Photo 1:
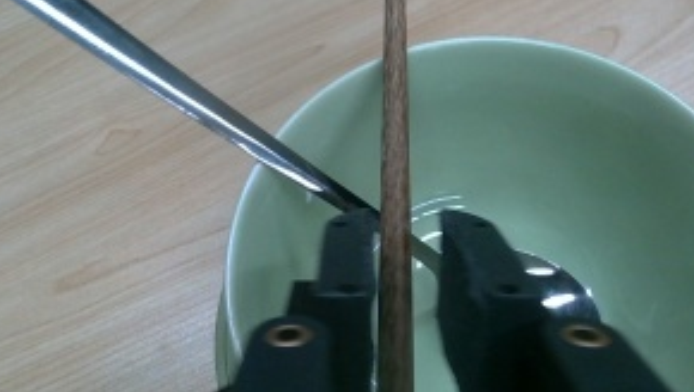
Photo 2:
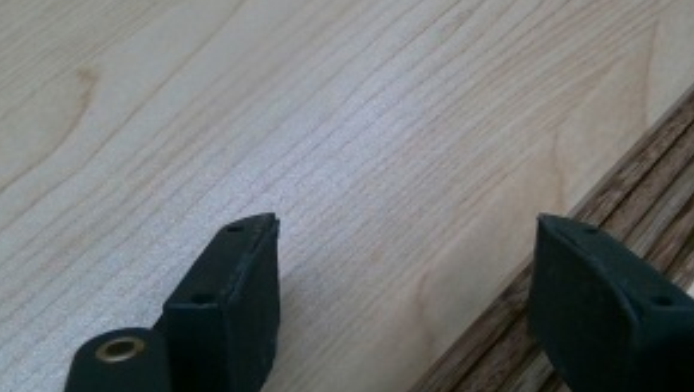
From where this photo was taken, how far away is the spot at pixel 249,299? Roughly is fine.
0.08m.
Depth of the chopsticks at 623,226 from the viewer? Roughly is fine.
0.12m.
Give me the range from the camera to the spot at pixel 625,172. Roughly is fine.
0.13m.
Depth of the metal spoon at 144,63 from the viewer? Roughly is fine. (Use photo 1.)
0.12m.
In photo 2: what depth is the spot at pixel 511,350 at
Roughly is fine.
0.10m.
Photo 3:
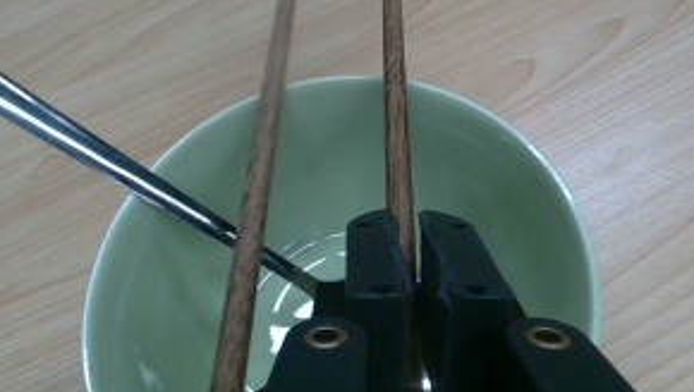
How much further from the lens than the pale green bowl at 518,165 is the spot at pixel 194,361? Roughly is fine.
0.02m.
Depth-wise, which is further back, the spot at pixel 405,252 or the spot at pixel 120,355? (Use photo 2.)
The spot at pixel 405,252.
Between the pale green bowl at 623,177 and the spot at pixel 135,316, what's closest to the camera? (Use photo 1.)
The pale green bowl at 623,177.
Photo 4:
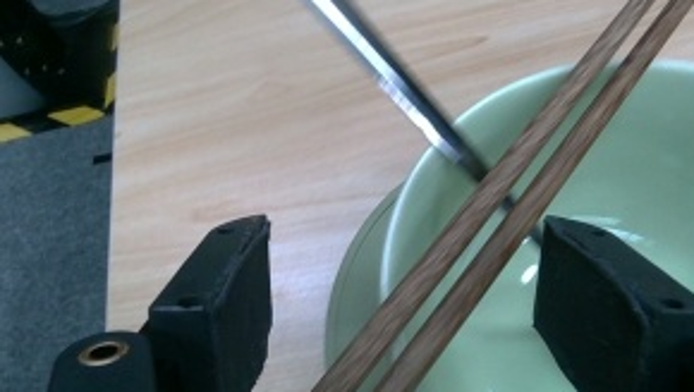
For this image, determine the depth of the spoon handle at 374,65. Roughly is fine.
0.13m.
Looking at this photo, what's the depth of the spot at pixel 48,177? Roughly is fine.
1.08m.
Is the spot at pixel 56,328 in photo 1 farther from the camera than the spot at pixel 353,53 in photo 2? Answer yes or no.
Yes.
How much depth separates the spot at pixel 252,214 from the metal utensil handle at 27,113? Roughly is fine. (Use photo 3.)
0.03m.
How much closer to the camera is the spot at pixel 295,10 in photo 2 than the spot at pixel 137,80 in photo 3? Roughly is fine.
0.12m.
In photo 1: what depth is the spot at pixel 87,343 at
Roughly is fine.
0.19m.
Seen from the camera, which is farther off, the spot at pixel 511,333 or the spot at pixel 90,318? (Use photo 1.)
The spot at pixel 90,318.
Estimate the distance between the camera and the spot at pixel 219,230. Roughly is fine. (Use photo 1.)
0.20m.
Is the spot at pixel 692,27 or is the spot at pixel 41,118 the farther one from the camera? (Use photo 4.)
The spot at pixel 41,118.
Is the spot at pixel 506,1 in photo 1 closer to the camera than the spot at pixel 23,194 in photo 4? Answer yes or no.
Yes.
